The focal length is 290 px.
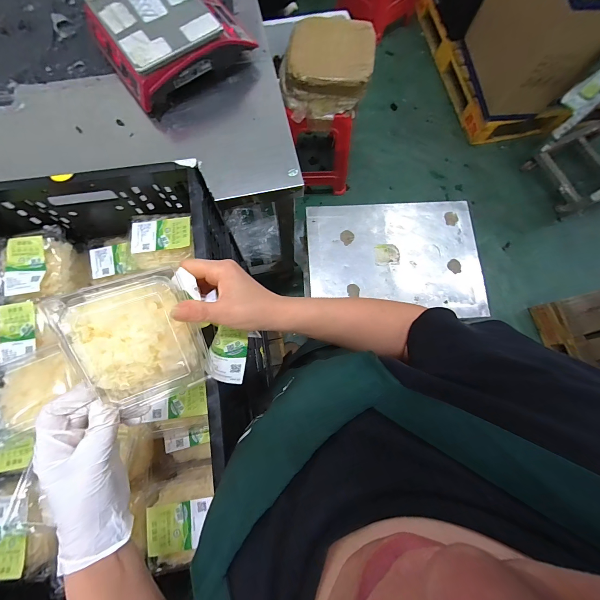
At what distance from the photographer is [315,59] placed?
1056 mm

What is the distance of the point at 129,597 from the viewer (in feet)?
0.881

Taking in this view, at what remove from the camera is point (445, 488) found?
17.0 cm

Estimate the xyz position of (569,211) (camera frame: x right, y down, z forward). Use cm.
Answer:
(150.7, -49.6, 159.5)

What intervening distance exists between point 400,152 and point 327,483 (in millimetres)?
1716

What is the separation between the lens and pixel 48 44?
74.3 centimetres

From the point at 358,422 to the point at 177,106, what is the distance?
841 mm

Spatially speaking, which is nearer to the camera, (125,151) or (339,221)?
(125,151)

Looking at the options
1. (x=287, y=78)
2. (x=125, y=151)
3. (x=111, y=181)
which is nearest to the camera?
(x=111, y=181)

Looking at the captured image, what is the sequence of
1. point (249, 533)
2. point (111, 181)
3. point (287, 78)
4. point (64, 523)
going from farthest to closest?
point (287, 78) > point (111, 181) > point (64, 523) > point (249, 533)

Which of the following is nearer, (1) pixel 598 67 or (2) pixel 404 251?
(2) pixel 404 251

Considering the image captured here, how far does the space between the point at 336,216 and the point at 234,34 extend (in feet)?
1.718

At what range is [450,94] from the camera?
1.613 m

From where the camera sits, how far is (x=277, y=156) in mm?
701

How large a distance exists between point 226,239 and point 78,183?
25.4 centimetres

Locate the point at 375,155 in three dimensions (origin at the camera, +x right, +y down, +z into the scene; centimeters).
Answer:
(44.1, -84.6, 167.0)

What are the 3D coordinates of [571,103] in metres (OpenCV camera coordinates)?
(1.189, -0.860, 1.249)

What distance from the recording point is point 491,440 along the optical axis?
17.5 centimetres

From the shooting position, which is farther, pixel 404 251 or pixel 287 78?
pixel 287 78

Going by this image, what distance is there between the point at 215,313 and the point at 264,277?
41.47 inches

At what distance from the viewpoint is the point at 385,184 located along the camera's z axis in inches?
61.73

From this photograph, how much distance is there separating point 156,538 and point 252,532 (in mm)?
281

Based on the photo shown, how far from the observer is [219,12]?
0.716 meters
